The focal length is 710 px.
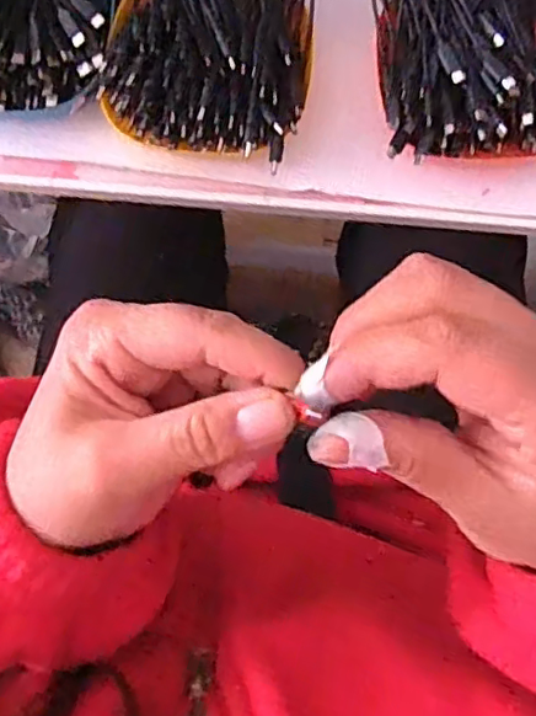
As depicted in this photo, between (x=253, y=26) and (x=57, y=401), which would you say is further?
(x=253, y=26)

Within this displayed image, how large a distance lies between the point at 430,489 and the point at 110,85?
1.085 ft

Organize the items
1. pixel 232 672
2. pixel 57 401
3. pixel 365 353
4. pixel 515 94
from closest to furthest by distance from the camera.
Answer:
pixel 365 353
pixel 57 401
pixel 232 672
pixel 515 94

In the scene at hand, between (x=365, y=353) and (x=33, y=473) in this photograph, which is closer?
(x=365, y=353)

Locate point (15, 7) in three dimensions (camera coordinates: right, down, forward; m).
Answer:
(-0.162, -0.223, 0.426)

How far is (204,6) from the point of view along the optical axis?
42.6cm

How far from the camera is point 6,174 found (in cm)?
47.6

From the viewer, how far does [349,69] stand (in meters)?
0.523

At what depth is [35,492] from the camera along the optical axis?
239 mm

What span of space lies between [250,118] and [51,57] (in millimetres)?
134

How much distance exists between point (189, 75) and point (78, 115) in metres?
0.089

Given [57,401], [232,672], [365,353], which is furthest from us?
[232,672]

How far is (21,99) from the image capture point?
44.4 cm

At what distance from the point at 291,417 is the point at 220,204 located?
28.1 cm

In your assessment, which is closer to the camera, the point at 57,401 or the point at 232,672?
the point at 57,401

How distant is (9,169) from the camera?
47.5cm

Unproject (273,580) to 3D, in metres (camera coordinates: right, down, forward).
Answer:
(0.002, 0.097, 0.338)

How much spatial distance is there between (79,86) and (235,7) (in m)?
0.115

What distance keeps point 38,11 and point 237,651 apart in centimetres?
38.4

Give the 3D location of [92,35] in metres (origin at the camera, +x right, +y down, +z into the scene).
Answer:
(-0.114, -0.209, 0.434)

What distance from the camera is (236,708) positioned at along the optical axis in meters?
0.261

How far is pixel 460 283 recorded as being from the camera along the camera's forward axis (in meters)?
0.209

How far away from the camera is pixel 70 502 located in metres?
0.230
